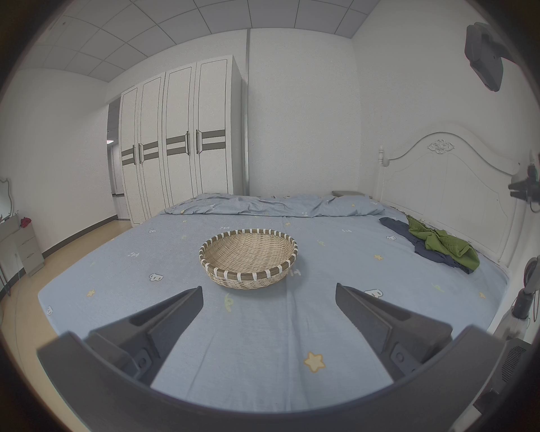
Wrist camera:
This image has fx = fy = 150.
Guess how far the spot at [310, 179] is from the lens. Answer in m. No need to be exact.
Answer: approx. 1.85 meters
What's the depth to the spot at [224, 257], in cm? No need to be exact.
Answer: approx. 46 centimeters
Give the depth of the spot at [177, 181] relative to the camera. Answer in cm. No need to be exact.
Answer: approx. 137 centimeters
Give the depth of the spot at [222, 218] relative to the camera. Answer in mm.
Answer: approx. 849 millimeters
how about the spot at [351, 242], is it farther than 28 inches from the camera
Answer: no
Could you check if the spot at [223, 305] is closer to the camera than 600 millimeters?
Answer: yes
